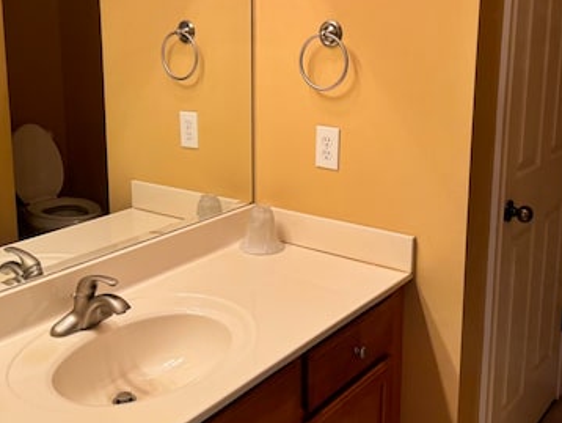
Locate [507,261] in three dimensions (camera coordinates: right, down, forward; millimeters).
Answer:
(677, 147, 2124)

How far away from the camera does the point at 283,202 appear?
211cm

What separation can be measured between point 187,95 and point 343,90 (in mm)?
465

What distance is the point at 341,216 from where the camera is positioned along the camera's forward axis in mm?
1995

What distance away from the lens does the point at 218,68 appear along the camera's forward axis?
6.67 ft

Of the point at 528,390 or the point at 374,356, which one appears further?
the point at 528,390

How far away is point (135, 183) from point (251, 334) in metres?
0.61

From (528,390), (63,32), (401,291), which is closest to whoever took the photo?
(63,32)

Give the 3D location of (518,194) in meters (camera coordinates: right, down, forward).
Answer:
(0.71, -0.05, 2.11)

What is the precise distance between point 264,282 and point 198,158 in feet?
1.49

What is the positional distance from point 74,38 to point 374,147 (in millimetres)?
834

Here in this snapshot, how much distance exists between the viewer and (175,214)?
1.98 m

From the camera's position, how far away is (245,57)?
206 cm

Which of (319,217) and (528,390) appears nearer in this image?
(319,217)

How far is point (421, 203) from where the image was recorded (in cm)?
185

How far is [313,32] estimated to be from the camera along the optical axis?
75.7 inches

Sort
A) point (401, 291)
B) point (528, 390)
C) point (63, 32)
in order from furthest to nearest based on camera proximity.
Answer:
point (528, 390), point (401, 291), point (63, 32)

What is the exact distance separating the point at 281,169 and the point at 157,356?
0.71m

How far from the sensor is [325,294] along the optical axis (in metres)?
1.75

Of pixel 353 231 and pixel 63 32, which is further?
pixel 353 231

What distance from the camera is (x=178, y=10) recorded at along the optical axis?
196 centimetres

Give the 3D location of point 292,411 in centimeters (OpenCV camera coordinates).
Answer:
(2, 43, 153)

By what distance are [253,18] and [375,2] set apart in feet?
1.34
